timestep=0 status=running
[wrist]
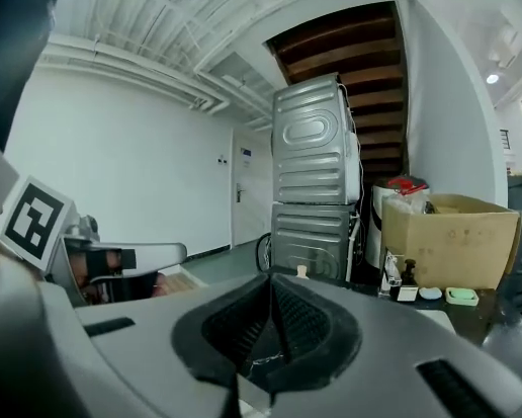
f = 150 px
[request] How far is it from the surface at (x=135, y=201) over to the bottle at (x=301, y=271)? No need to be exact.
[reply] around 1.9 m
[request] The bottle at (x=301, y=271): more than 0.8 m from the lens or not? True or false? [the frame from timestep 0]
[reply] false
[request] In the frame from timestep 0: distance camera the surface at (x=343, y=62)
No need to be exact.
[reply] around 1.0 m
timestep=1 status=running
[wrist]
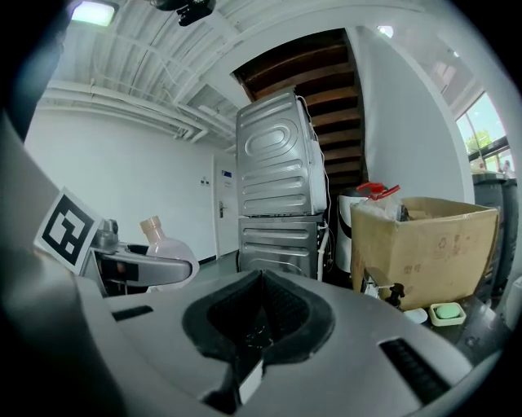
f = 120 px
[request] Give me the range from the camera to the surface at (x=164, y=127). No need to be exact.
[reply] around 1.4 m
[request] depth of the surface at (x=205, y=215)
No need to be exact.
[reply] around 2.1 m
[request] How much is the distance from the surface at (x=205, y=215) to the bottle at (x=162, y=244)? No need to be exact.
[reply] around 2.2 m
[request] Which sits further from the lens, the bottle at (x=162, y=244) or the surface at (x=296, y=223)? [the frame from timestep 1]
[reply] the surface at (x=296, y=223)
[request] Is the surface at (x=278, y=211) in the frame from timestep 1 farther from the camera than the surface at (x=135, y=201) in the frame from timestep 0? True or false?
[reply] false
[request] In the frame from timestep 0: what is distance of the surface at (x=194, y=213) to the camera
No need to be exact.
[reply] around 2.1 m
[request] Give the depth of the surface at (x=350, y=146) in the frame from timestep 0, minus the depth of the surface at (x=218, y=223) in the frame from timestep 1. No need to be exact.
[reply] -1.5 m
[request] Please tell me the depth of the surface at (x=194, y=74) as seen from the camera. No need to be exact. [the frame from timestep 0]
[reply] around 1.4 m
